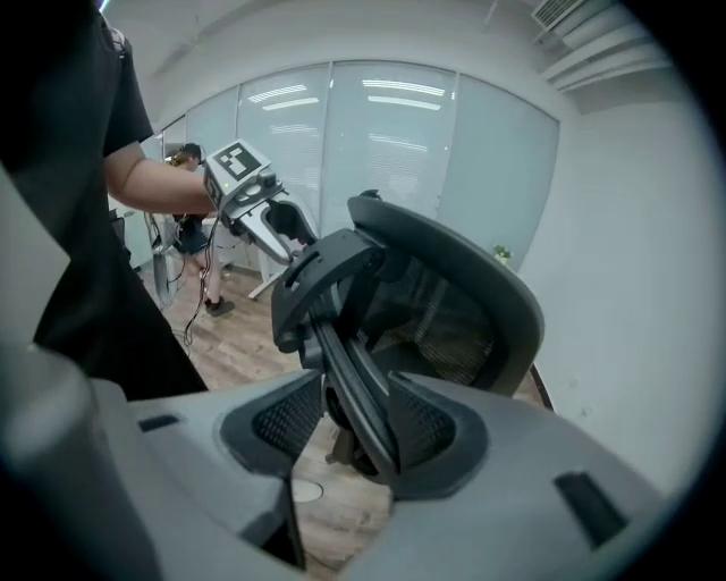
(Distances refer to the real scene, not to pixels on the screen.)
1. How far do you reckon point [305, 162] is from point [268, 180]? Tell me briefly.
Close to 5.5 feet.
2. Where along the depth axis is point [233, 200], counting from the camera? Answer in a sentence.
That's 0.7 feet.
3. Estimate the camera's range to point [439, 141]. Tell me briefly.
About 3.7 feet from the camera.
